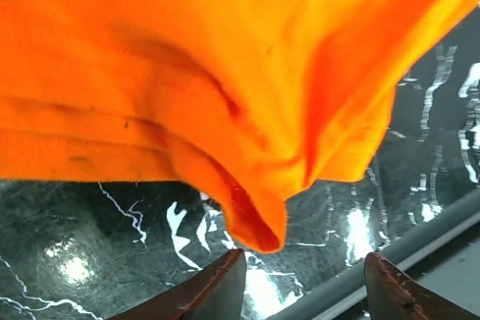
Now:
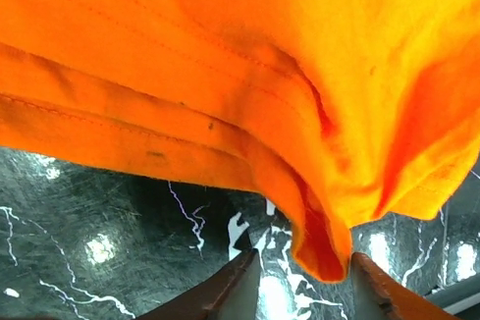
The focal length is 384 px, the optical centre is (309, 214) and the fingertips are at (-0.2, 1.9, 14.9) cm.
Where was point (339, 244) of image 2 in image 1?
[269, 215]
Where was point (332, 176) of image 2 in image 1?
[253, 154]
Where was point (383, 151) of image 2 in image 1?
[299, 124]
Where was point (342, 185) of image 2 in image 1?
[265, 161]
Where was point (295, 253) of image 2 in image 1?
[231, 231]
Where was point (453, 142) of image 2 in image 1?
[355, 107]
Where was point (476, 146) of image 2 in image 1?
[380, 107]
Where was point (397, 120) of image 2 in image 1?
[305, 93]
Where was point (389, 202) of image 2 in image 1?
[314, 171]
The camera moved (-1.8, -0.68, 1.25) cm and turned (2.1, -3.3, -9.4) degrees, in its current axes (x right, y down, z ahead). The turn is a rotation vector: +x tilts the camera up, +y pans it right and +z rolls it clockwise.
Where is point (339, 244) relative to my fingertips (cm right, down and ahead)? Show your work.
Same point in image 1: (269, 215)
Lens distortion: small
Without the rotation = (269, 215) rotated by (-2.1, 3.3, 9.4) degrees = (290, 224)
Parallax in x = 290 - 339 = -49 px
Pixels from centre = 290 - 309 = -19 px
Depth = (focal length × move right - pixels from centre × move ahead) / parallax = (384 × (-1.8) - (-19) × 1.25) / (-49) = (-691.2 - (-23.75)) / (-49) = -667.45 / (-49) = 13.6 cm
Right of the camera = (x - centre x) × depth / focal length = (339 - 309) × 13.6 / 384 = 1.1 cm
Down from the camera = (y - centre y) × depth / focal length = (244 - 214) × 13.6 / 384 = 1.1 cm
Offset = (right, down, depth) - fingertips = (1.1, 1.1, 13.6) - (-0.2, 1.9, 14.9) = (1.3, -0.8, -1.3) cm
Between the fingers? maybe
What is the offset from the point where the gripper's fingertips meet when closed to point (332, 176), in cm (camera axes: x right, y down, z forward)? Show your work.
Same point in image 1: (253, 154)
Lens distortion: small
Without the rotation = (253, 154) rotated by (-2.1, 3.3, 9.4) degrees = (285, 162)
Parallax in x = 285 - 332 = -47 px
Pixels from centre = 285 - 309 = -24 px
Depth = (focal length × move right - pixels from centre × move ahead) / parallax = (384 × (-1.8) - (-24) × 1.25) / (-47) = (-691.2 - (-30)) / (-47) = -661.2 / (-47) = 14.1 cm
Right of the camera = (x - centre x) × depth / focal length = (332 - 309) × 14.1 / 384 = 0.8 cm
Down from the camera = (y - centre y) × depth / focal length = (176 - 214) × 14.1 / 384 = -1.4 cm
Offset = (right, down, depth) - fingertips = (0.8, -1.4, 14.1) - (-0.2, 1.9, 14.9) = (1.0, -3.3, -0.8) cm
Between the fingers? no
